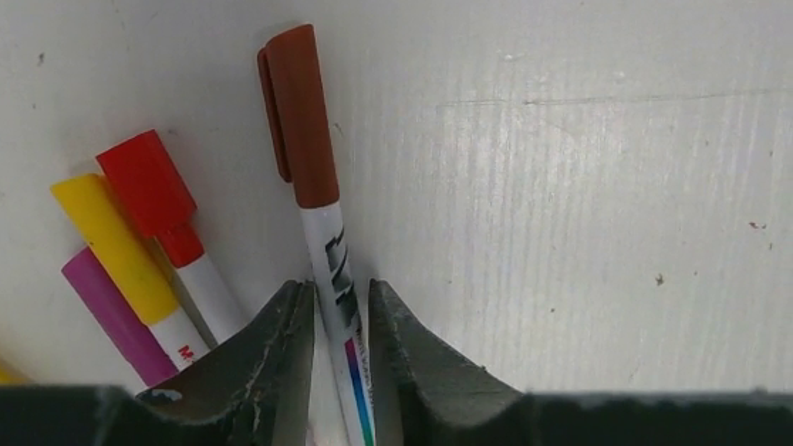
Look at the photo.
How wide must the gripper open to fit around the dark red cap at [148, 186], in m? Answer: A grasp on the dark red cap at [148, 186] requires a jaw opening of about 0.015 m.
How big is the dark red cap at [148, 186] along its longest side, in m? Answer: The maximum extent of the dark red cap at [148, 186] is roughly 0.033 m.
what is distance of the pen at [287, 61] to the camera
Use m. Answer: Along the camera's viewing axis, the pen at [287, 61] is 0.126 m out.
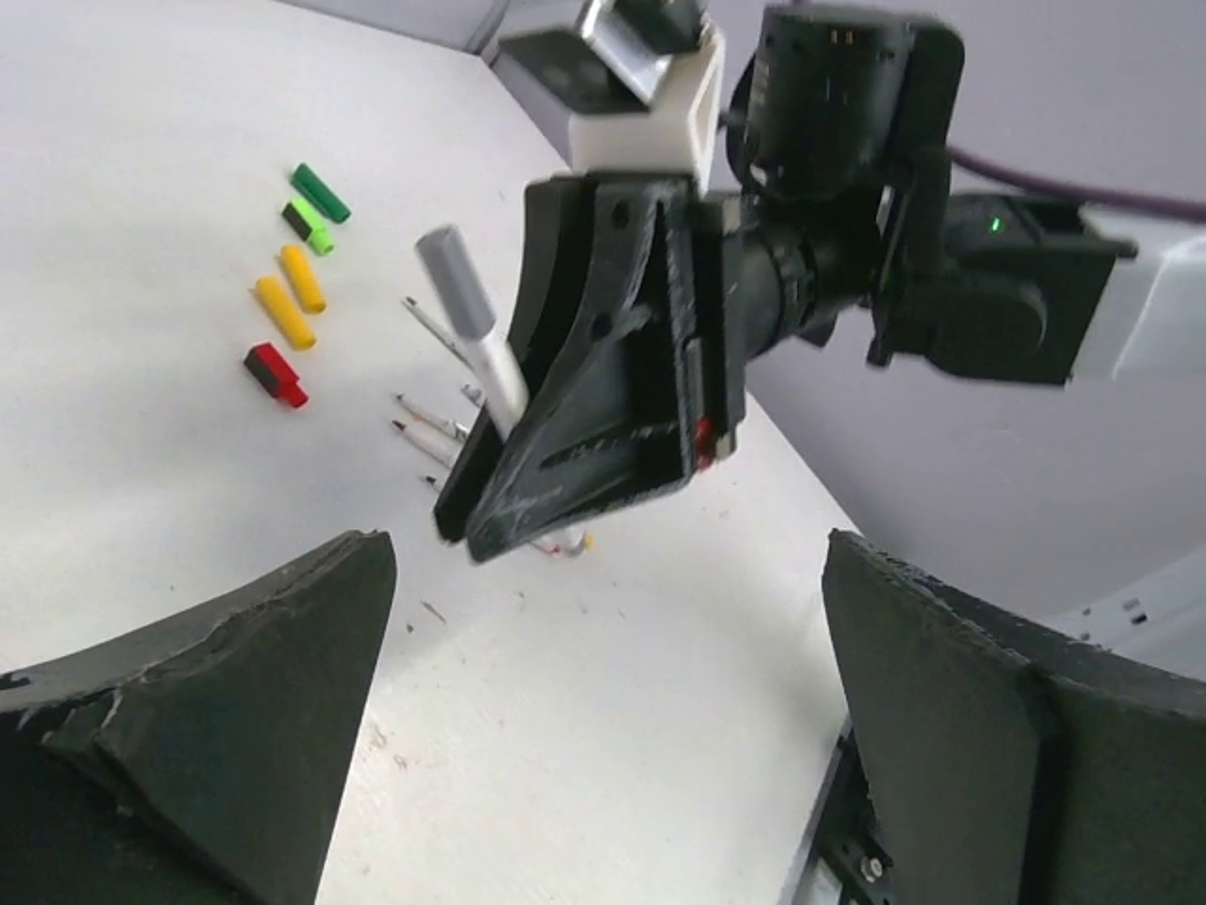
How wide must the gripper open to fit around the grey cap, in m? Answer: A grasp on the grey cap requires a jaw opening of about 0.012 m.
How big is the grey cap along its longest side, in m? Answer: The maximum extent of the grey cap is roughly 0.031 m.
what is distance of the grey cap to the camera
Use m. Answer: Along the camera's viewing axis, the grey cap is 0.194 m out.
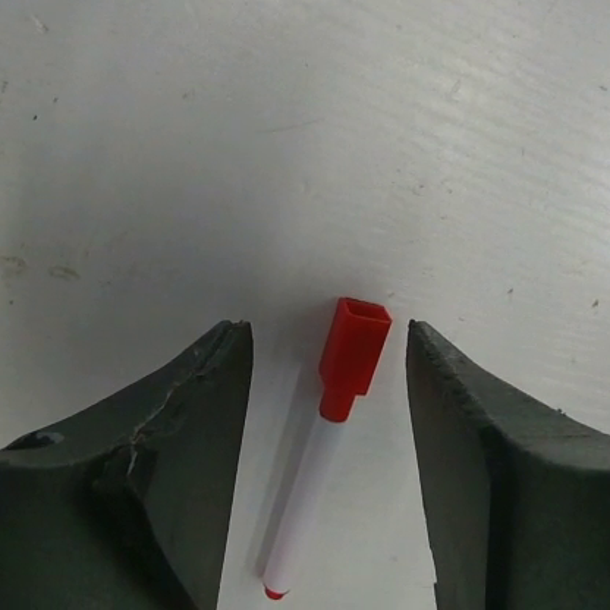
How wide must the gripper open to fit around the red cap at [359, 330], in m? Answer: A grasp on the red cap at [359, 330] requires a jaw opening of about 0.015 m.
How big is the red cap at [359, 330] along its longest side, in m? Answer: The maximum extent of the red cap at [359, 330] is roughly 0.035 m.
what is distance of the red cap at [359, 330] to the camera
Use m. Answer: Along the camera's viewing axis, the red cap at [359, 330] is 0.152 m out.
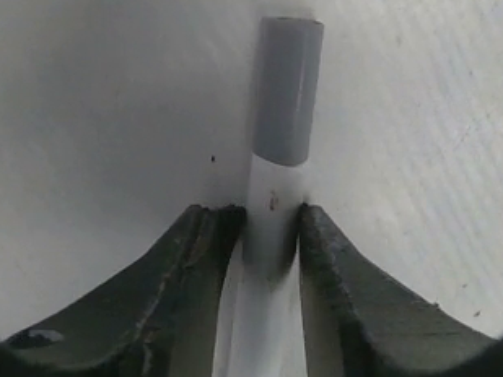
what is distance of the grey cap at [292, 41] to the camera
Use m. Answer: Along the camera's viewing axis, the grey cap at [292, 41] is 0.138 m out.
